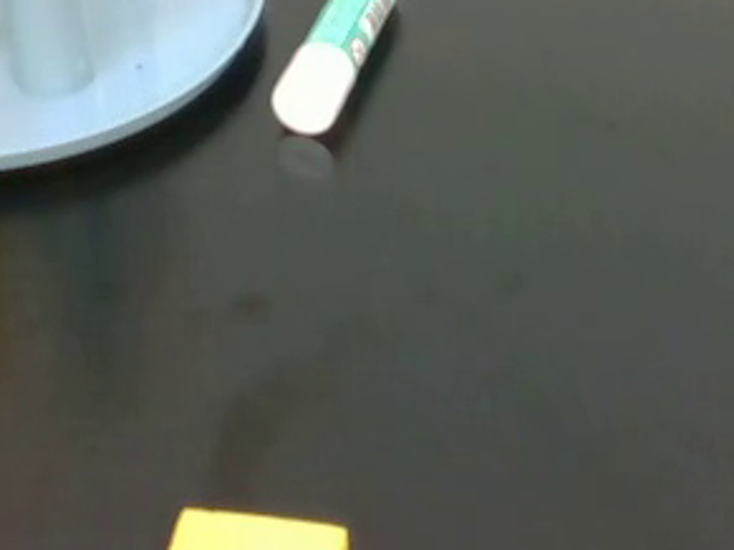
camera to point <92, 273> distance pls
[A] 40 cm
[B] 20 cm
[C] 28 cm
[A]
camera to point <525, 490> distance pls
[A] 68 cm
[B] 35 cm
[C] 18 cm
[B]
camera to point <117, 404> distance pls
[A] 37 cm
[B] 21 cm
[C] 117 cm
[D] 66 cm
[A]
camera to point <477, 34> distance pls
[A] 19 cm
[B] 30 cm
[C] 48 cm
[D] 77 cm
[C]
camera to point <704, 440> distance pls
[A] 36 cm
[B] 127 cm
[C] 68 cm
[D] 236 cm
[A]
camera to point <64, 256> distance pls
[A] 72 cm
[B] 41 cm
[B]
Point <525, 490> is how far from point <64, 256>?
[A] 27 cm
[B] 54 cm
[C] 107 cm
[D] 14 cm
[D]
